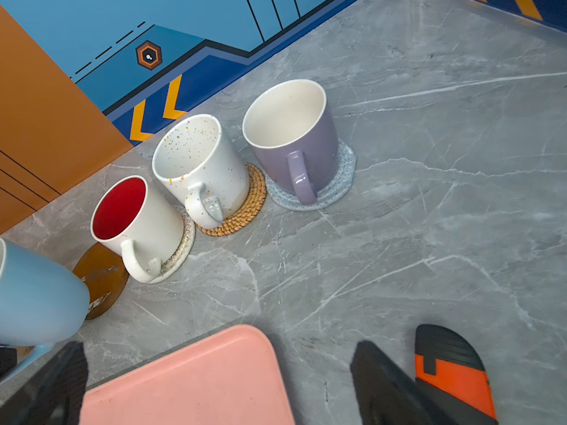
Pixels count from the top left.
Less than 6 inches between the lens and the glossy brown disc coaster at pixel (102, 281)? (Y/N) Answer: N
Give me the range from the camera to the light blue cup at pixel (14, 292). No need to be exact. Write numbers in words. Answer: nine inches
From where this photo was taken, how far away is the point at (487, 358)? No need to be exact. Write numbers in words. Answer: nine inches
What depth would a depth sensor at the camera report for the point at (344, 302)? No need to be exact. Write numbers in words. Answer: eleven inches
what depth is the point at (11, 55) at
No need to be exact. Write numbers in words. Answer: fifteen inches
